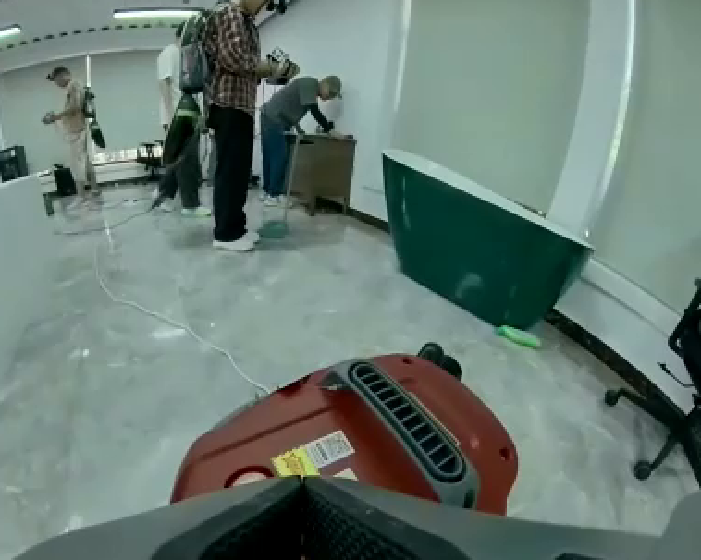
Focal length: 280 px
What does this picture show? It shows a room with a shiny grey floor where several people are standing or working, with a green bathtub by the wall and a red machine with a grey handle close to the camera.
distance camera the spot at (x=426, y=159) ~2.02 m
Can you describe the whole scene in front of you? Right in front of you is a red machine with a grey handle and stickers on top, and a pale cord runs across the shiny grey floor from it. A dark green bathtub stands near the wall on the right, with a bright green object on the floor beside it and part of a black wheeled chair at the right edge. Further back on the left are several people, including one in a plaid shirt with a backpack and one in a cap leaning over a brown desk.
